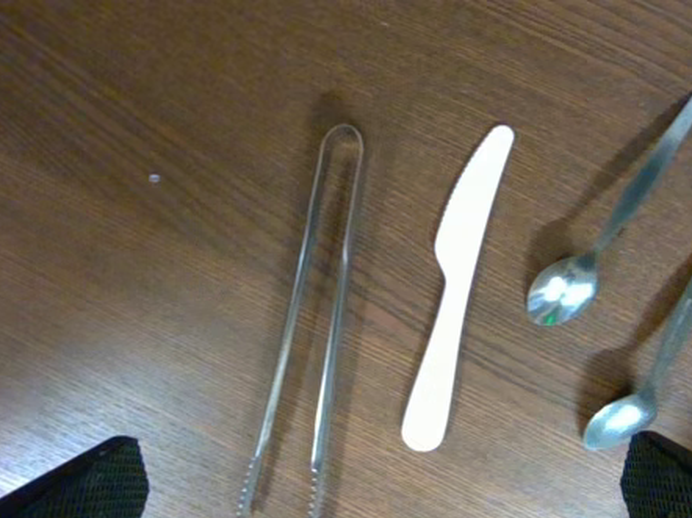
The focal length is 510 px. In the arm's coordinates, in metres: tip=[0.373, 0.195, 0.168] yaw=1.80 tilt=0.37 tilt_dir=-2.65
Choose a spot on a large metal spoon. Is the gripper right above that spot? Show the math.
Large metal spoon: at (565, 284)
Going straight down, the gripper lands at: (419, 312)
Error right in the image ≈ 0.073 m
Error up in the image ≈ 0.019 m
Image right, in the arm's axes = (cos(yaw), sin(yaw)) = (cos(1.80), sin(1.80)) = (-0.227, 0.974)
Image up, in the arm's axes = (-sin(yaw), cos(yaw)) = (-0.974, -0.227)
Move = error right · image right + error up · image up = 0.073 · (-0.227, 0.974) + 0.019 · (-0.974, -0.227) = (-0.035, 0.067) m
Goal = tip + move = (0.373, 0.195) + (-0.035, 0.067) = (0.338, 0.262) m
Distance to move = √((-0.035)² + 0.067²) = 0.076 m
Lined up (within 0.02 m)? 0.076 ≥ 0.02, so no
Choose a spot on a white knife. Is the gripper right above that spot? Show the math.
White knife: at (468, 208)
Going straight down, the gripper lands at: (419, 312)
Error right in the image ≈ 0.025 m
Error up in the image ≈ 0.055 m
Image right, in the arm's axes = (cos(yaw), sin(yaw)) = (cos(1.80), sin(1.80)) = (-0.227, 0.974)
Image up, in the arm's axes = (-sin(yaw), cos(yaw)) = (-0.974, -0.227)
Move = error right · image right + error up · image up = 0.025 · (-0.227, 0.974) + 0.055 · (-0.974, -0.227) = (-0.059, 0.012) m
Goal = tip + move = (0.373, 0.195) + (-0.059, 0.012) = (0.314, 0.207) m
Distance to move = √((-0.059)² + 0.012²) = 0.060 m
Lined up (within 0.02 m)? 0.060 ≥ 0.02, so no
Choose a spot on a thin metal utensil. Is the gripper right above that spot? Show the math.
Thin metal utensil: at (343, 130)
Going straight down, the gripper lands at: (419, 312)
Error right in the image ≈ -0.041 m
Error up in the image ≈ 0.095 m
Image right, in the arm's axes = (cos(yaw), sin(yaw)) = (cos(1.80), sin(1.80)) = (-0.227, 0.974)
Image up, in the arm's axes = (-sin(yaw), cos(yaw)) = (-0.974, -0.227)
Move = error right · image right + error up · image up = -0.041 · (-0.227, 0.974) + 0.095 · (-0.974, -0.227) = (-0.083, -0.061) m
Goal = tip + move = (0.373, 0.195) + (-0.083, -0.061) = (0.290, 0.134) m
Distance to move = √((-0.083)² + (-0.061)²) = 0.103 m
Lined up (within 0.02 m)? 0.103 ≥ 0.02, so no
